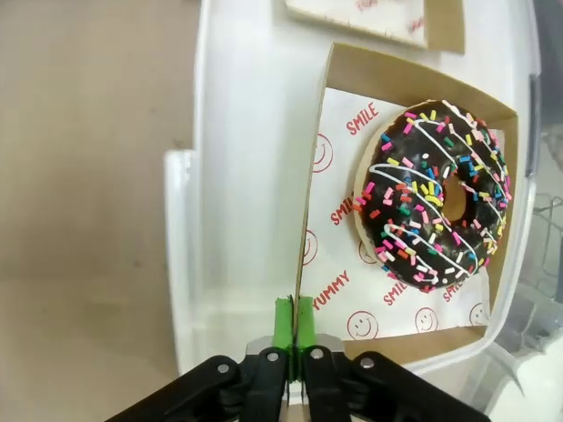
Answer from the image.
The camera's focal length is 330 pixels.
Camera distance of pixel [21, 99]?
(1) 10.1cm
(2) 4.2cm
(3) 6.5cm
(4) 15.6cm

(4) 15.6cm

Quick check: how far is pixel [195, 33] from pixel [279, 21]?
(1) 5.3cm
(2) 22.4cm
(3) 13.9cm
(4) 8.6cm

(1) 5.3cm

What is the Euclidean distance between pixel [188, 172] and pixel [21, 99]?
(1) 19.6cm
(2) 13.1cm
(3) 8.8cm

(2) 13.1cm

